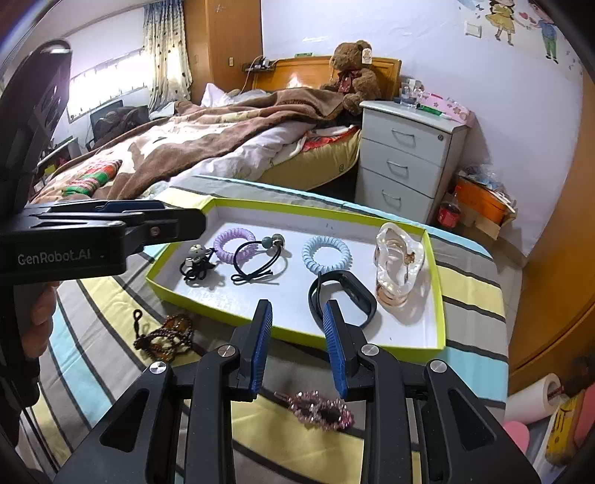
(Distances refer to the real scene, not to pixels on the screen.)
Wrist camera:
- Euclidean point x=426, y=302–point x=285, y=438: 17.6cm.
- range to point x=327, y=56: 112.3cm.
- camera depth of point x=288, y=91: 96.8cm.
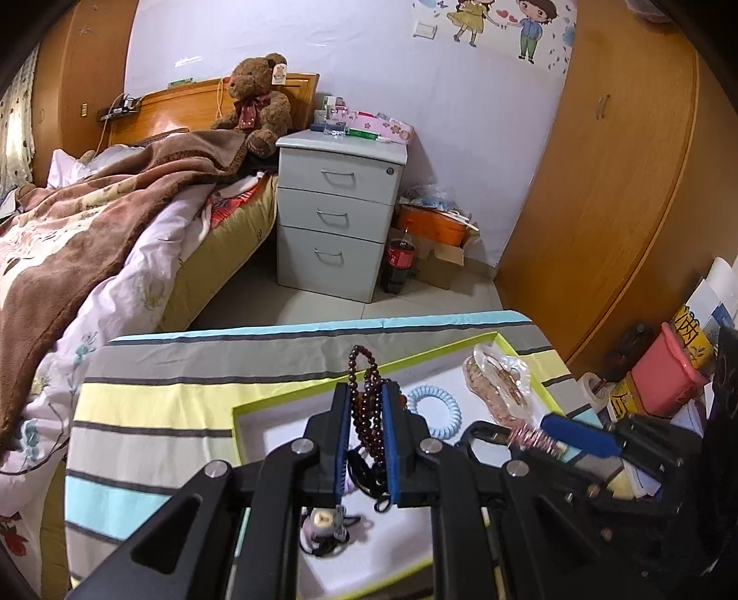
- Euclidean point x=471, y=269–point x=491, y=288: 14.5cm.
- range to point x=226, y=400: 21.6cm.
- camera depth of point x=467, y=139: 101.8cm.
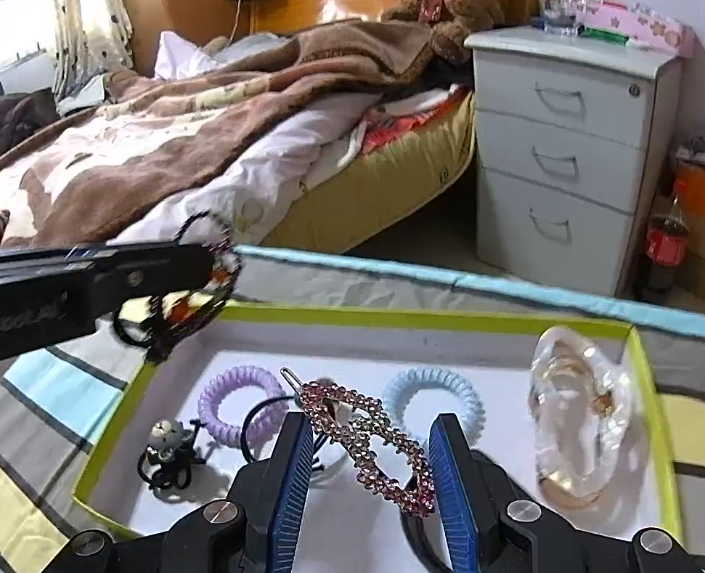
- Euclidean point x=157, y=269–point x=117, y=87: 212.8cm.
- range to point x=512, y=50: 74.9cm.
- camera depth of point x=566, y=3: 84.7cm.
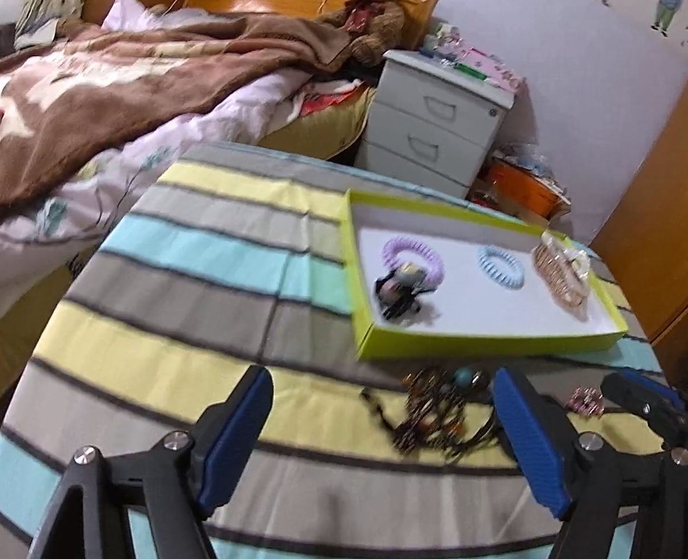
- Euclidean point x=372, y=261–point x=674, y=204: 102.7cm.
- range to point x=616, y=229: 104.5cm.
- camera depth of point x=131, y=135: 44.3cm.
